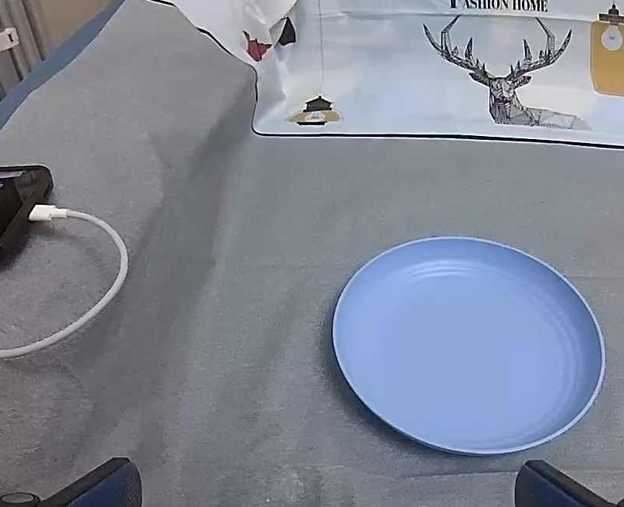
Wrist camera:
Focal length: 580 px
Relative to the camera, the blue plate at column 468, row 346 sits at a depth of 0.40 m.
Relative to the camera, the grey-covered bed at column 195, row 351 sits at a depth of 0.42 m.
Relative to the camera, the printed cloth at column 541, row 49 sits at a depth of 0.67 m.
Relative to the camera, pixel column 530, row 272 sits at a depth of 0.43 m.
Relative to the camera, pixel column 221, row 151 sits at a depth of 0.50 m.
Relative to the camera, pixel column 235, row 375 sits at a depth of 0.40 m.
